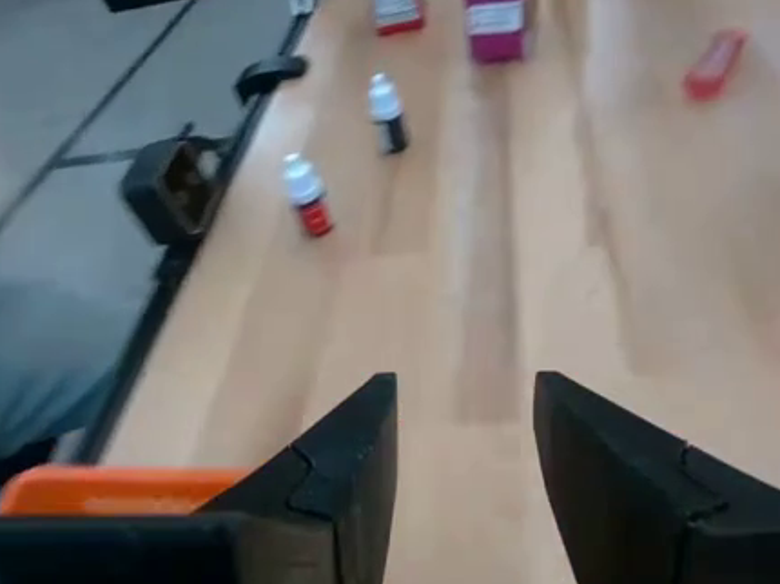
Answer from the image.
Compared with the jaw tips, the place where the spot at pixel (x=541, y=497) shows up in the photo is lower.
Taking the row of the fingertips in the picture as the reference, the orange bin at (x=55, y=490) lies below it.
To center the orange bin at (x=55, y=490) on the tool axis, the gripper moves 0.13 m left and 0.07 m down.
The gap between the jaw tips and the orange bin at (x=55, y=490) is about 0.16 m.
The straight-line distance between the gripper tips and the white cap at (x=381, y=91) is 0.28 m.
